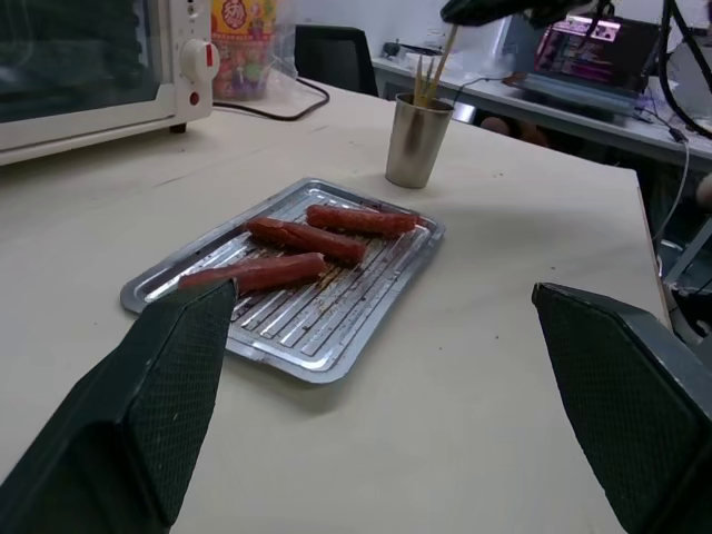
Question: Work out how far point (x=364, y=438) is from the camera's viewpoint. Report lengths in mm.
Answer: Close to 206 mm.

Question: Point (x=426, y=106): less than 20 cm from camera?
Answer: No.

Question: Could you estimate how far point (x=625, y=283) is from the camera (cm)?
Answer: 39.0 cm.

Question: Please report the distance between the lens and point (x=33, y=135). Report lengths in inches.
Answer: Looks like 13.9 in.

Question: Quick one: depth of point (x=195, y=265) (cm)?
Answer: Close to 29.6 cm.

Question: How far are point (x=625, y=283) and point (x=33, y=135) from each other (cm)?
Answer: Just about 52.0 cm.

